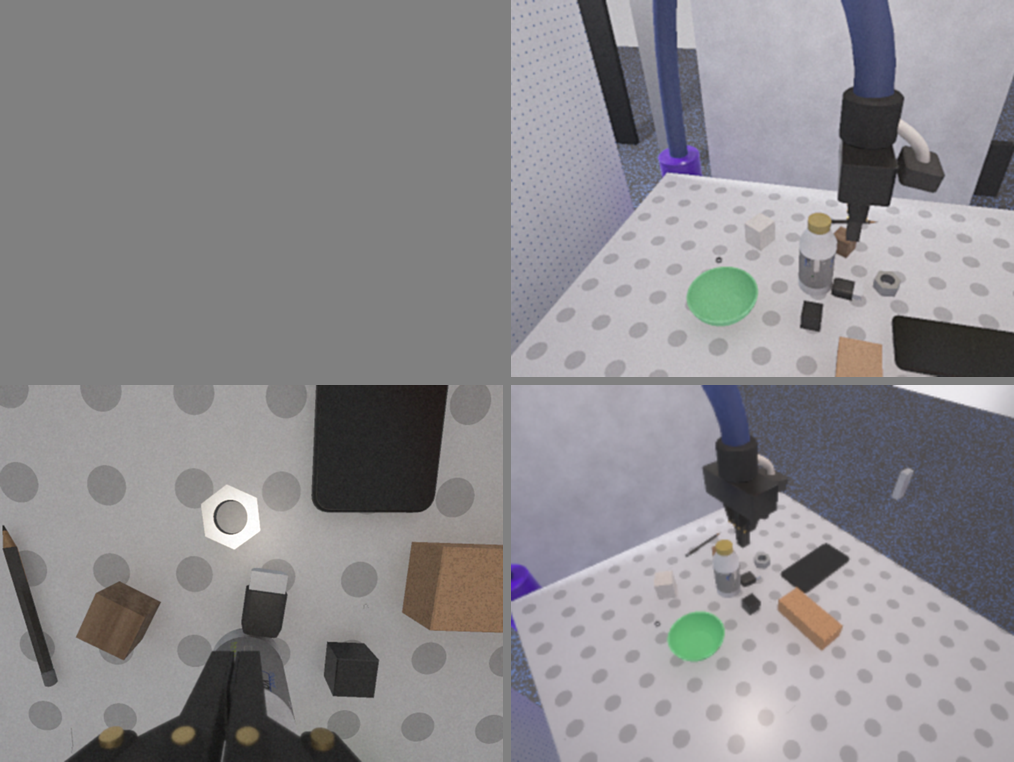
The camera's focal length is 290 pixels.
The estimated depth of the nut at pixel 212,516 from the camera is 17.0 cm.
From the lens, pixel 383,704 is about 21.2 cm away.
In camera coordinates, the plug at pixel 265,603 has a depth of 18.0 cm.
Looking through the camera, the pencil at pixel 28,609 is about 19.1 cm away.
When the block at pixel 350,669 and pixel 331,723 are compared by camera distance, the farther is pixel 331,723.
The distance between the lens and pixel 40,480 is 18.2 cm.
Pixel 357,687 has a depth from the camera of 18.1 cm.
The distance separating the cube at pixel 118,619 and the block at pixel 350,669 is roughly 14.1 cm.
